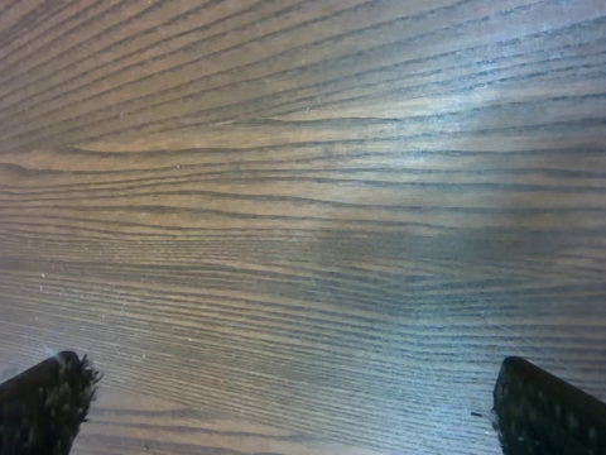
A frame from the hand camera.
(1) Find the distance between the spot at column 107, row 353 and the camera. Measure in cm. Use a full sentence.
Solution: In camera coordinates, the spot at column 107, row 353 has a depth of 26.9 centimetres.
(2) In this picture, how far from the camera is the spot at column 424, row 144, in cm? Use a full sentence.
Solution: In this image, the depth of the spot at column 424, row 144 is roughly 16.2 centimetres.
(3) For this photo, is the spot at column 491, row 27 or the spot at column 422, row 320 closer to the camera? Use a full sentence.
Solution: Looking at the spot at column 491, row 27 and the spot at column 422, row 320, what sits nearer the lens is the spot at column 491, row 27.
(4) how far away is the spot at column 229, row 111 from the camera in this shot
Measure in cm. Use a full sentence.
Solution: The spot at column 229, row 111 appears at a camera distance of 19.6 centimetres.
